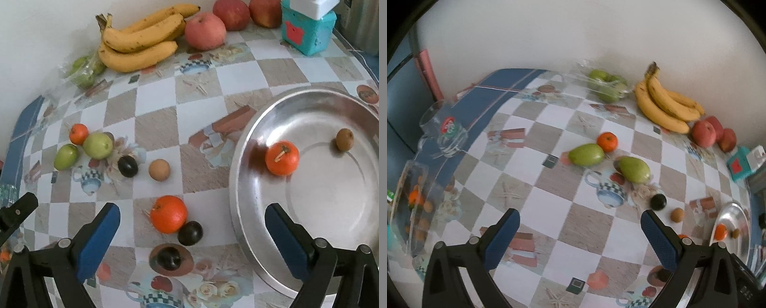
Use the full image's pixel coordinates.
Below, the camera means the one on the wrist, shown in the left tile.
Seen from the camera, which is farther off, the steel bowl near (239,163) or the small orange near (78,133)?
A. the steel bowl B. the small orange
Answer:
B
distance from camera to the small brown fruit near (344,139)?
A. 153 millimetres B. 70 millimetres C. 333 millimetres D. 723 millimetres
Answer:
A
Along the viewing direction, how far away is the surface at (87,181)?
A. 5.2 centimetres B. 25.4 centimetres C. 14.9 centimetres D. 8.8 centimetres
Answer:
B
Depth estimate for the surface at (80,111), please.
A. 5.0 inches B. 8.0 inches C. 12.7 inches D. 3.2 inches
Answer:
C
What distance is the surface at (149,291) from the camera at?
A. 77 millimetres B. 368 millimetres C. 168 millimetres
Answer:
C
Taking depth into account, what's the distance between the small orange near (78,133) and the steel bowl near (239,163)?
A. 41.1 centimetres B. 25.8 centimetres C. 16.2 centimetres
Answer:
B
